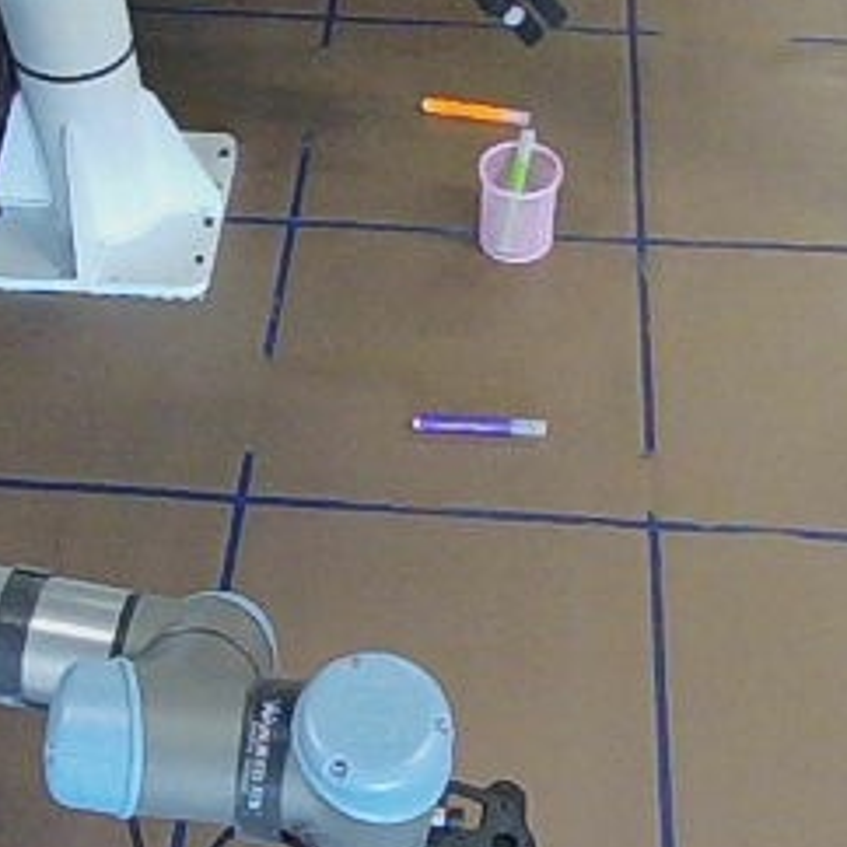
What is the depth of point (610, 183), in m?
1.519
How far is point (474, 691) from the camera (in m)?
1.137
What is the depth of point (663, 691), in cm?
113.1
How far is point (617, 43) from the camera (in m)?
1.685
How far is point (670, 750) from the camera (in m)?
1.099
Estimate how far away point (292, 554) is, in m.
1.221
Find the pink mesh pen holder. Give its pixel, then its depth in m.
(516, 204), 1.408 m
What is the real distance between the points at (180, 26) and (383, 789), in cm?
139.7
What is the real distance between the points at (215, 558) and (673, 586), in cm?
42.9
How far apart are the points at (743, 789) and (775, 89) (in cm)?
96.5
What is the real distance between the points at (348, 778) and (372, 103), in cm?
121.8
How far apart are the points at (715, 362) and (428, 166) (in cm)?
43.6
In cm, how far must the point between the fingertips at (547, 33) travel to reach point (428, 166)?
30.0
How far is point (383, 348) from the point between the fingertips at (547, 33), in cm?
35.0
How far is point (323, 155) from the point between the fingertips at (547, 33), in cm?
37.1
